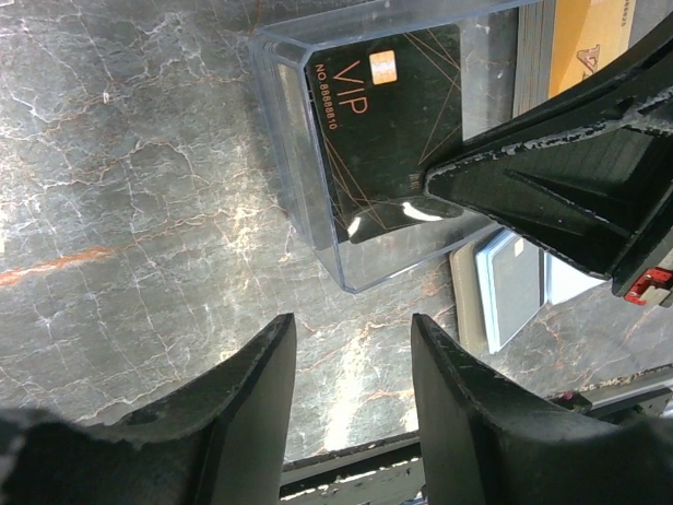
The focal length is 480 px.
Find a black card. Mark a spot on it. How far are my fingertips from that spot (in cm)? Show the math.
Where the fingertips would meet: pixel (353, 323), depth ≈ 14.9 cm
Black card: pixel (385, 81), depth ≈ 17.2 cm
Forward = object depth - fingertip depth = 17.2 - 14.9 = 2.3 cm
Right of the fingertips ≈ 1.1 cm
Down from the fingertips ≈ -8.5 cm
Distance = sqrt(forward^2 + right^2 + down^2) = sqrt(2.3^2 + 1.1^2 + (-8.5)^2) = 8.9 cm
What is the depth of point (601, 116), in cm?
14.6
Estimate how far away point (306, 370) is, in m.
0.291
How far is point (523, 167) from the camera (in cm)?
17.4
